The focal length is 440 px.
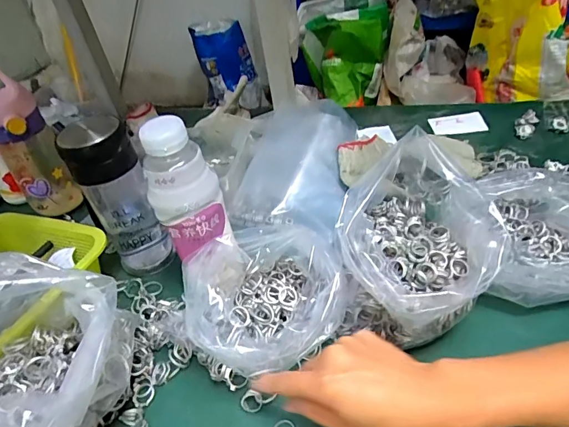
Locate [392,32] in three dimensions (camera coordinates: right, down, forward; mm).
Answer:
(367, -611, 1474)

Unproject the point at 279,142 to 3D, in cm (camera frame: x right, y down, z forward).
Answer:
(-0.8, -10.2, 62.1)

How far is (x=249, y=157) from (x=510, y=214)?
0.352 metres

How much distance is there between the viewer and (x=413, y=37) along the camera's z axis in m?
1.373

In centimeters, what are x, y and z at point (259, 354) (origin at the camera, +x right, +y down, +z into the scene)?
(-2.0, 11.1, 34.3)

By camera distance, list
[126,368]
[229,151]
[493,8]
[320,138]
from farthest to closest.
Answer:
1. [493,8]
2. [229,151]
3. [320,138]
4. [126,368]

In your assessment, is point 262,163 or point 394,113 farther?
point 394,113

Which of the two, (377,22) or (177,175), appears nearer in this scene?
(177,175)

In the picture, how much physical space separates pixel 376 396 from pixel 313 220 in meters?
0.272

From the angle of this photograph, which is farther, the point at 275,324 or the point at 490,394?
the point at 275,324

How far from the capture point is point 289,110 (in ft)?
2.072

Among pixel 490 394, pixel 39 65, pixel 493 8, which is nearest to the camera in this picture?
pixel 490 394

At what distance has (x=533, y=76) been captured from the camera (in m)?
1.394

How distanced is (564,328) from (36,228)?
22.06 inches

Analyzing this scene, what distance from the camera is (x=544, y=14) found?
49.09 inches

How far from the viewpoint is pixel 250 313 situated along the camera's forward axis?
411 millimetres

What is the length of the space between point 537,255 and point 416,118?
34.5 centimetres

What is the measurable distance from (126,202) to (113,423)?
0.236 meters

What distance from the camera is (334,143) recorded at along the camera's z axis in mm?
598

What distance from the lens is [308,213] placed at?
1.779 feet

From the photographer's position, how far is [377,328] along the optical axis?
382 millimetres

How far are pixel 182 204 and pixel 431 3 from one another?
1.675 m

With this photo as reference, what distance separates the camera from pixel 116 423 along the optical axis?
0.380 meters
